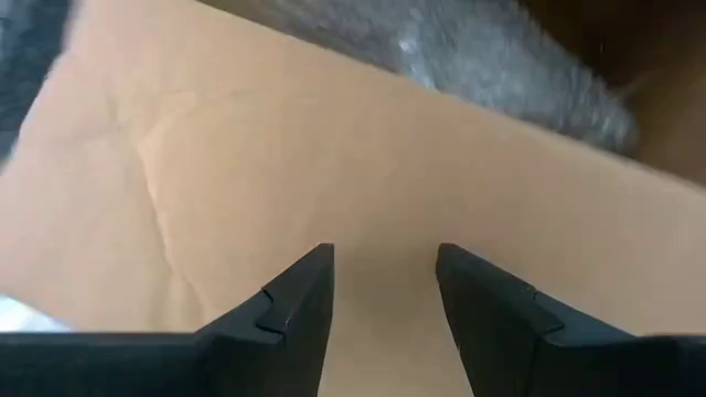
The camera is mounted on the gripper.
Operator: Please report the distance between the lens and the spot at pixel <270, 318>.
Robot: Roughly 62 millimetres.
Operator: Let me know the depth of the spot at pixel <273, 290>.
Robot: Roughly 74 millimetres.
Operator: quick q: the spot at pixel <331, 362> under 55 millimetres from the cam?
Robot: Nope.
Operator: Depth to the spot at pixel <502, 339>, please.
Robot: Roughly 69 millimetres.
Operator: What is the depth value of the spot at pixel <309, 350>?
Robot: Roughly 73 millimetres.
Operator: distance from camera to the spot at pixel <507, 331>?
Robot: Roughly 67 millimetres.
